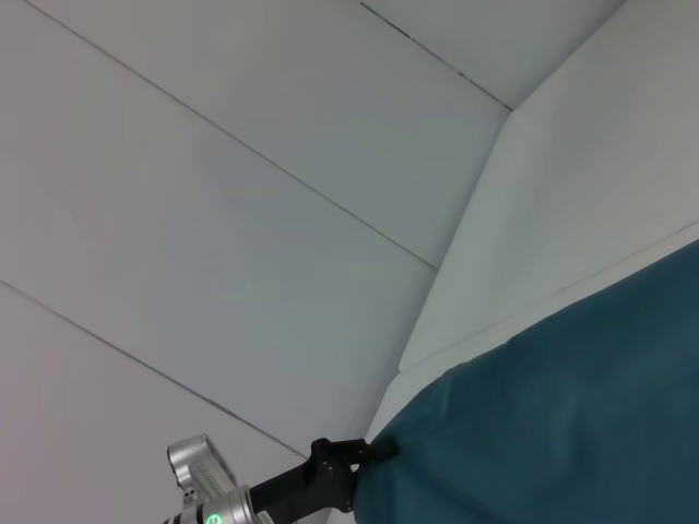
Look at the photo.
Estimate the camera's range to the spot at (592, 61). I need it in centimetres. around 103.7 centimetres
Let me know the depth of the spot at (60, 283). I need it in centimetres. around 95.3 centimetres
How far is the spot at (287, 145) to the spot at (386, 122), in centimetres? around 19.7 centimetres
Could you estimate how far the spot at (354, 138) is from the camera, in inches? around 46.3 inches
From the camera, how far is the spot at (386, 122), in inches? around 47.5 inches
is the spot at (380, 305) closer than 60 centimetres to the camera no
